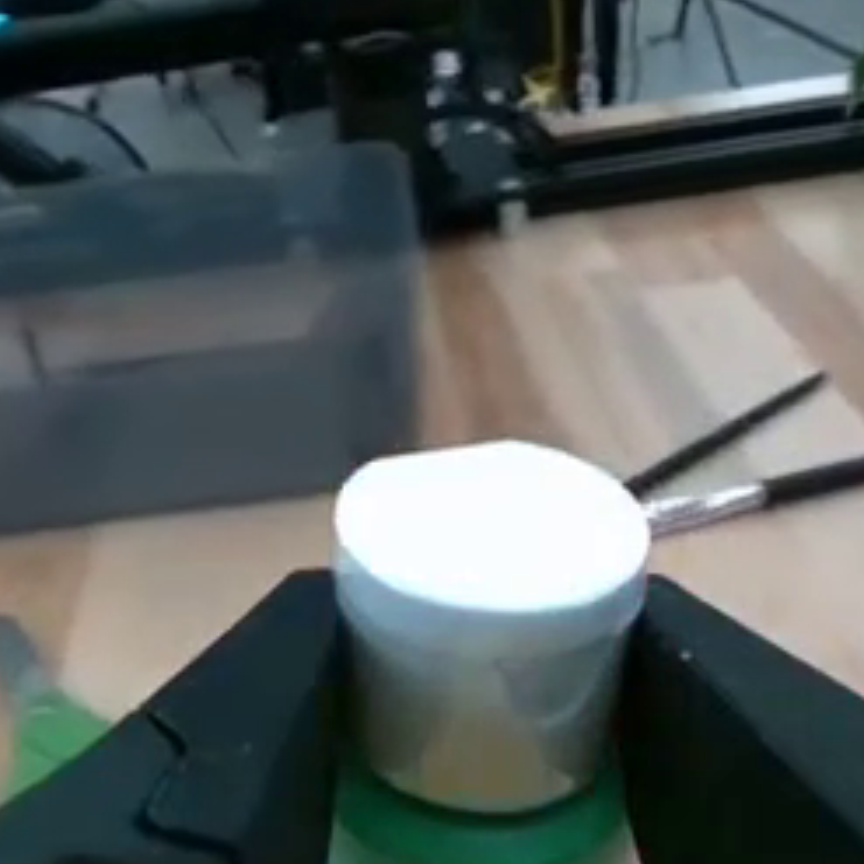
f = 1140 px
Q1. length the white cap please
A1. 0.032 metres

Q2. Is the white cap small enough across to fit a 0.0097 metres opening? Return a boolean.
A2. False

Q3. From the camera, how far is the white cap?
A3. 0.093 metres

